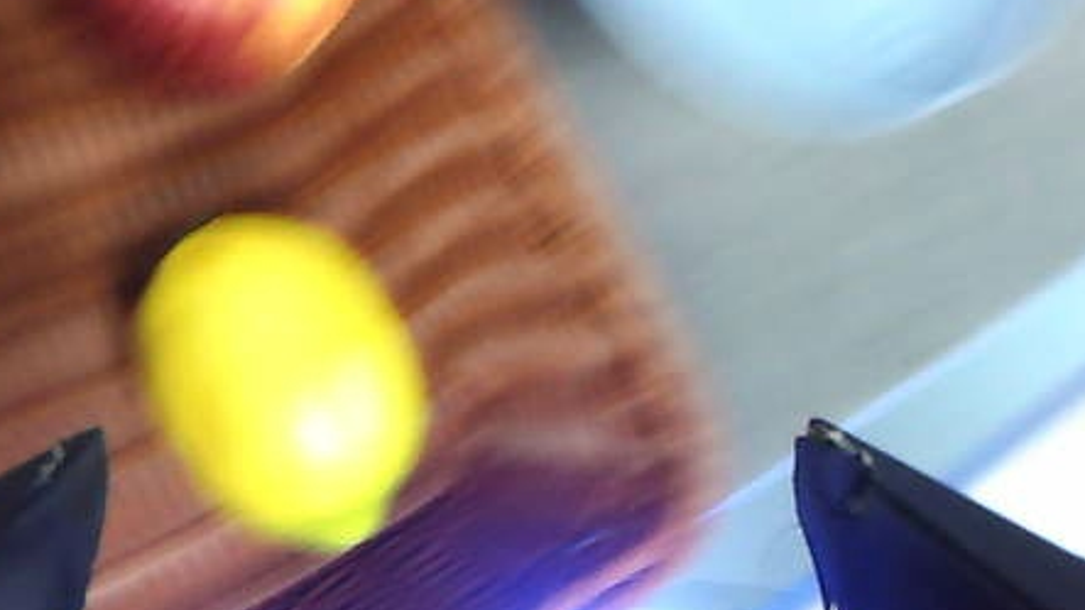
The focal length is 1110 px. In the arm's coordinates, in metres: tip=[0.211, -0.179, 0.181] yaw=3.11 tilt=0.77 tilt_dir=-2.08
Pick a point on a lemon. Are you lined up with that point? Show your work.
Lemon: at (280, 378)
Where the gripper would land if lowered straight down: (238, 520)
Error right in the image ~ 0.003 m
Error up in the image ~ 0.028 m
Image right, in the arm's axes = (cos(yaw), sin(yaw)) = (cos(3.11), sin(3.11)) = (-1.000, 0.032)
Image up, in the arm's axes = (-sin(yaw), cos(yaw)) = (-0.032, -1.000)
Move = error right * image right + error up * image up = 0.003 * (-1.000, 0.032) + 0.028 * (-0.032, -1.000) = (-0.004, -0.028) m
Target = tip + move = (0.211, -0.179) + (-0.004, -0.028) = (0.207, -0.207) m
Length of the move = sqrt((-0.004)**2 + (-0.028)**2) = 0.028 m
Lined up (within 0.02 m)? 0.028 >= 0.02, so no
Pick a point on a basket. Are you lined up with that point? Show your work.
Basket: at (464, 263)
Where the gripper would land if lowered straight down: (238, 520)
Error right in the image ~ 0.066 m
Error up in the image ~ 0.071 m
Image right, in the arm's axes = (cos(yaw), sin(yaw)) = (cos(3.11), sin(3.11)) = (-1.000, 0.032)
Image up, in the arm's axes = (-sin(yaw), cos(yaw)) = (-0.032, -1.000)
Move = error right * image right + error up * image up = 0.066 * (-1.000, 0.032) + 0.071 * (-0.032, -1.000) = (-0.068, -0.069) m
Target = tip + move = (0.211, -0.179) + (-0.068, -0.069) = (0.143, -0.248) m
Length of the move = sqrt((-0.068)**2 + (-0.069)**2) = 0.097 m
Lined up (within 0.02 m)? 0.097 >= 0.02, so no
